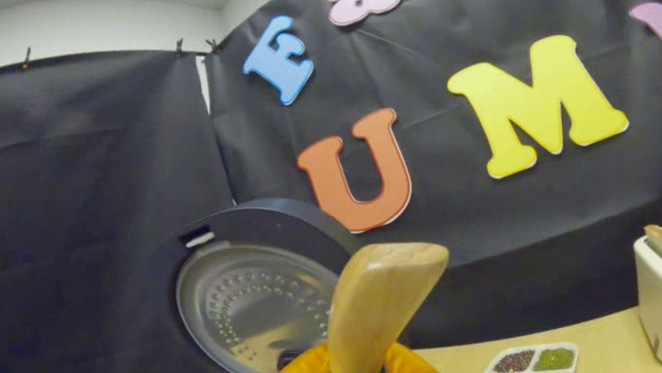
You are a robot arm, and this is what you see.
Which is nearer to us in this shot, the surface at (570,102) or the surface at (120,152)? the surface at (570,102)
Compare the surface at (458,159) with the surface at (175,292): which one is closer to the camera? the surface at (175,292)
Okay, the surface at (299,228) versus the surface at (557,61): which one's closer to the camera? the surface at (299,228)
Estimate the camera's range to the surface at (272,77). 95.3 centimeters
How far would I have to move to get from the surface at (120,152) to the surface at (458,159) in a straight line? 95.2 centimeters
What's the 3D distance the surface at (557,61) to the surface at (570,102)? 12.0 centimeters
